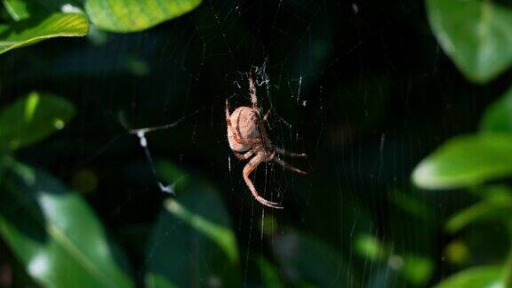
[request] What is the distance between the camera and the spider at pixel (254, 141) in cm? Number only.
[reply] 34.4
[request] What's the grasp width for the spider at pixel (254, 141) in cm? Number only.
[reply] 2.1
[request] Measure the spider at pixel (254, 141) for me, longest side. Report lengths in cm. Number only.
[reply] 3.9
